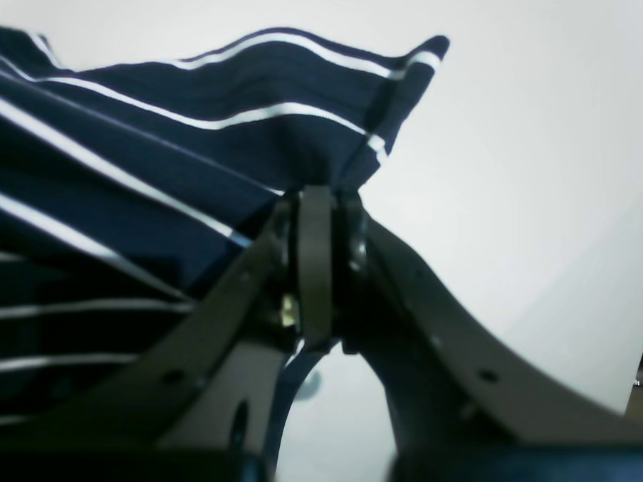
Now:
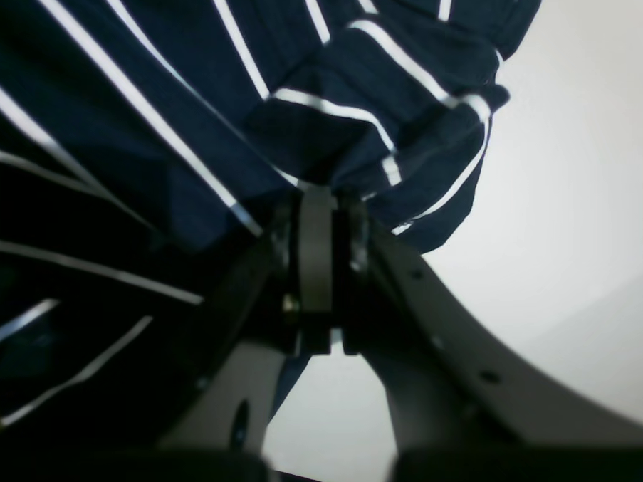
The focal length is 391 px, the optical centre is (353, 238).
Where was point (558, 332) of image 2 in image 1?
hidden
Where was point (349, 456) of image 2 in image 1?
out of view
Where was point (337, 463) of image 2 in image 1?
out of view
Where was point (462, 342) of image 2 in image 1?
on the gripper
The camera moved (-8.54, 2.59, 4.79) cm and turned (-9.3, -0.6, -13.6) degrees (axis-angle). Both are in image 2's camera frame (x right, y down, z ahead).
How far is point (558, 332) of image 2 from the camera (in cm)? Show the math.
Match in image 1: hidden, so can't triangulate
Depth ≈ 23.5 cm
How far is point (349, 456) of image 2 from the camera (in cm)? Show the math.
Match in image 1: out of view, so can't triangulate
Depth ≈ 20.8 cm
